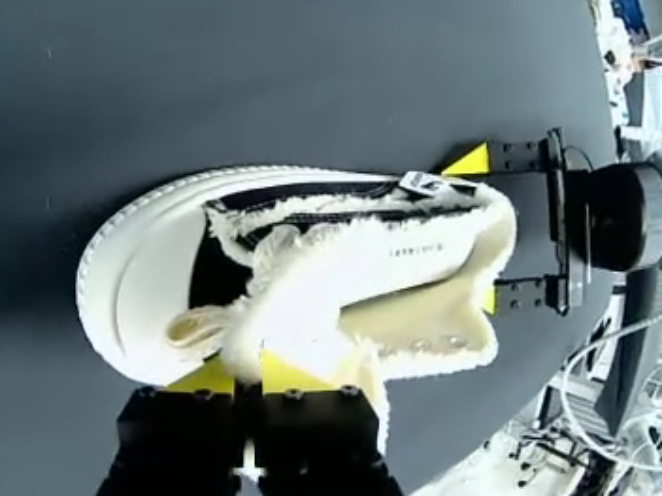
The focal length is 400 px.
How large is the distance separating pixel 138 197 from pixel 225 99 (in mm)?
69

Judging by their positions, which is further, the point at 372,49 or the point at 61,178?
the point at 372,49

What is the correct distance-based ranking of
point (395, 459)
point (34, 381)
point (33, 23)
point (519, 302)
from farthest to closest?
point (395, 459) > point (519, 302) > point (34, 381) > point (33, 23)

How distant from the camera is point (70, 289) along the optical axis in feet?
0.542

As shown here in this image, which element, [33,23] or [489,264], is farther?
[489,264]

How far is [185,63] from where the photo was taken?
181 mm

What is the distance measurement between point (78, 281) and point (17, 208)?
4.9 centimetres

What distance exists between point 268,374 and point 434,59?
26.2cm

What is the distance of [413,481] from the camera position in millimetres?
330

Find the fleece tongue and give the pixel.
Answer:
(278, 304)

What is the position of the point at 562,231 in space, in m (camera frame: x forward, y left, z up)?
(0.262, -0.175, 0.008)

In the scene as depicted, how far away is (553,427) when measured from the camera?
1.566 metres

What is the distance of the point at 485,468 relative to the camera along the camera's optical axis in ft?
6.489

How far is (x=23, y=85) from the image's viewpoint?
138 mm

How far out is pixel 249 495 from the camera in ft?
0.775

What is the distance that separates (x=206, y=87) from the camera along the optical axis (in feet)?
0.620

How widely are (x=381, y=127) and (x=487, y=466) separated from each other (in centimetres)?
240.3

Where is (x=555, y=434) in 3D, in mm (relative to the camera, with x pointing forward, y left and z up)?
(1592, -1151, -924)
